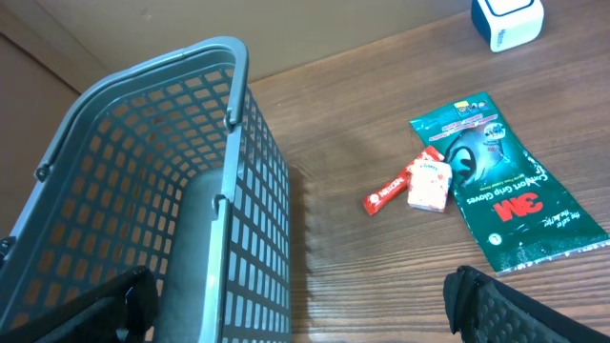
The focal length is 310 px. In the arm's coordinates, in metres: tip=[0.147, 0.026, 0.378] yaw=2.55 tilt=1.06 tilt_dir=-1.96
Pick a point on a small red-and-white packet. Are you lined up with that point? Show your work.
Small red-and-white packet: at (376, 200)
Where the gripper would land if it went straight down: below the image
Offset right in the image ≈ -0.008 m
Offset up in the image ≈ 0.214 m
Image right, in the arm's axes = (cos(yaw), sin(yaw)) = (cos(2.55), sin(2.55)) = (-0.830, 0.558)
Image up, in the arm's axes = (-sin(yaw), cos(yaw)) = (-0.558, -0.830)
Move = offset right × image right + offset up × image up = -0.008 × (-0.830, 0.558) + 0.214 × (-0.558, -0.830) = (-0.113, -0.182) m
Goal = tip + move = (0.147, 0.026) + (-0.113, -0.182) = (0.034, -0.156) m
Length of the move = √((-0.113)² + (-0.182)²) = 0.214 m
Lined up (within 0.02 m)? 0.214 ≥ 0.02, so no
